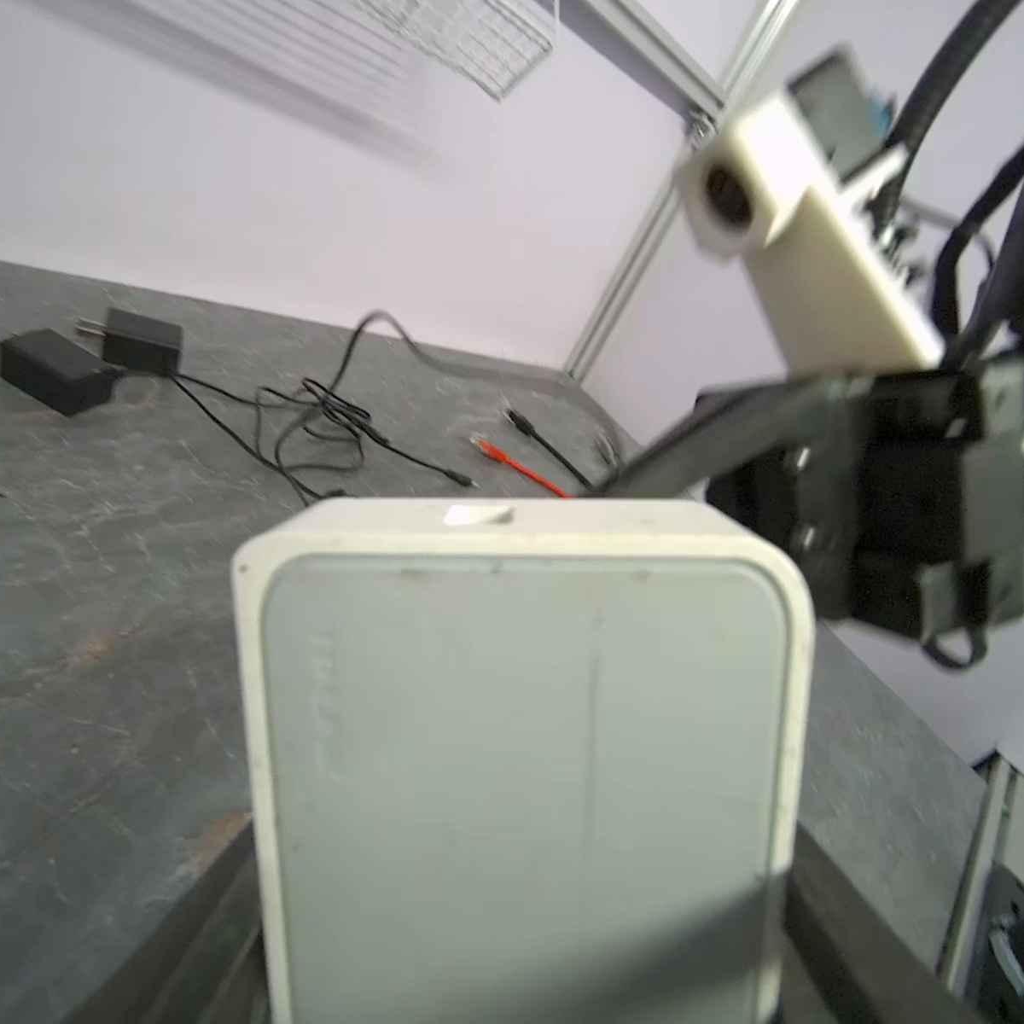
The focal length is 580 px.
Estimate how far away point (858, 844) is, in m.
0.416
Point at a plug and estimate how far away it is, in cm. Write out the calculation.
Location: (141, 339)
Edges: (76, 326), (180, 354)
Size in pixels = √((180 - 76)² + (354 - 326)²) = 108 px
Real size ≈ 8.2 cm
Depth = focal length · real size / size in pixels = 580 · 8.2 / 108 = 44.0 cm
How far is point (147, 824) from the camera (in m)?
0.224
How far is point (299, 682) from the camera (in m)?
0.065
